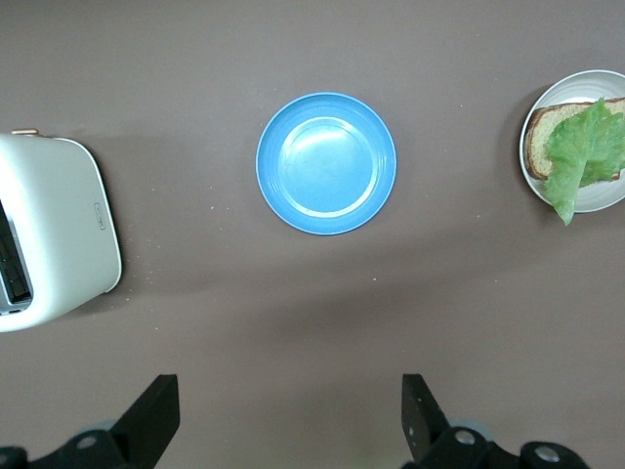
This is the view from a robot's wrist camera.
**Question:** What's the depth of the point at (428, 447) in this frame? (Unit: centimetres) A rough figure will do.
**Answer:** 11 centimetres

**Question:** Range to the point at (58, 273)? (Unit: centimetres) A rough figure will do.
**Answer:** 43 centimetres

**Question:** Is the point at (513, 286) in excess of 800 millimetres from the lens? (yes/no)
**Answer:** No

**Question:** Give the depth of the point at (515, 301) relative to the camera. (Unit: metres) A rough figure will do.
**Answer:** 0.60 metres

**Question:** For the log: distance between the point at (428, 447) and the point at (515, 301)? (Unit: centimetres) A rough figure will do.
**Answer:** 57 centimetres

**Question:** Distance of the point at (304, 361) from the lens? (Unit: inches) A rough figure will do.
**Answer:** 24 inches

